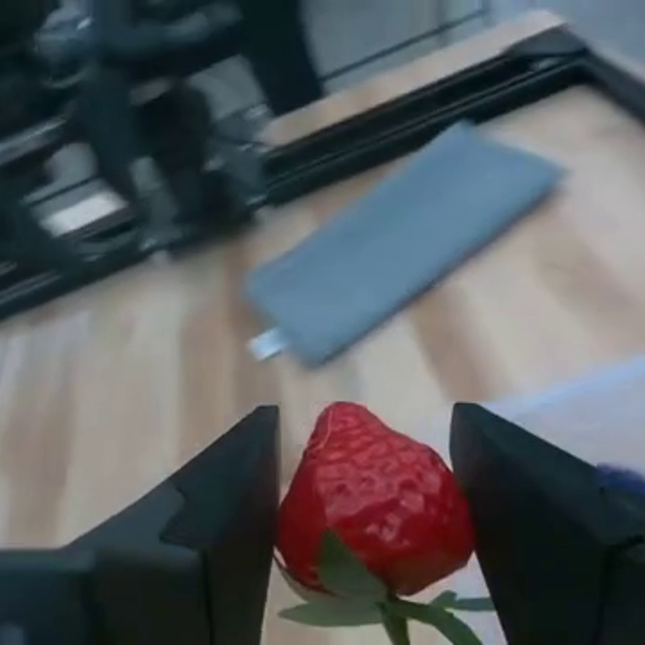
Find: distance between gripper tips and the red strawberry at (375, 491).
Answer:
0.8 inches from the fingertips.
